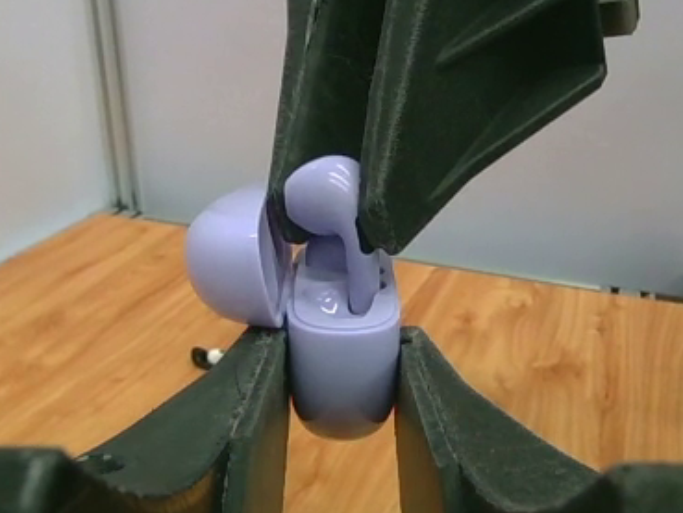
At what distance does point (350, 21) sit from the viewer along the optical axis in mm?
146

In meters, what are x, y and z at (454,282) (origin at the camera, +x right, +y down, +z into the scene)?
(0.116, 0.026, 0.745)

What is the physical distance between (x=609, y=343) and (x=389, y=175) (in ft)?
1.852

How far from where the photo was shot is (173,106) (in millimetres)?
940

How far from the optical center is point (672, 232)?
0.768 metres

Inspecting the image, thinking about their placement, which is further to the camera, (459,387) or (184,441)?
(459,387)

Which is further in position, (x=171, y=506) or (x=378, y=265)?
(x=378, y=265)

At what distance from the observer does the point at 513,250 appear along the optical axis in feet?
2.768

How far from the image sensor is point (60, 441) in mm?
514

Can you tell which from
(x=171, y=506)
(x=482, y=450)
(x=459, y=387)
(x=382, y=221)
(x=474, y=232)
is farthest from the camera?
(x=474, y=232)

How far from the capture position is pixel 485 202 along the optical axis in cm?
83.5

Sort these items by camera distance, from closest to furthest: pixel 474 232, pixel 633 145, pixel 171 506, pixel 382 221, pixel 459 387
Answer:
pixel 171 506, pixel 459 387, pixel 382 221, pixel 633 145, pixel 474 232

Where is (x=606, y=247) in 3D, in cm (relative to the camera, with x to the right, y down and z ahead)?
(29.4, -1.0, 80.1)

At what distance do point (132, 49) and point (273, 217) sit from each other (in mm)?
874

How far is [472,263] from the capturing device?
2.849ft

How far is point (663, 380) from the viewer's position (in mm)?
578

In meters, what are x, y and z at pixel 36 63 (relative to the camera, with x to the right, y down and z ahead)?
(-0.356, -0.224, 0.835)

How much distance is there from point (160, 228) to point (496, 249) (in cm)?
40.5

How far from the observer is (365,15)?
0.492ft

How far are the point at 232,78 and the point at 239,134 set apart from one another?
70 mm

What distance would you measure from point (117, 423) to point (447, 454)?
49.8cm

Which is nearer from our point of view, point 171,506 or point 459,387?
point 171,506
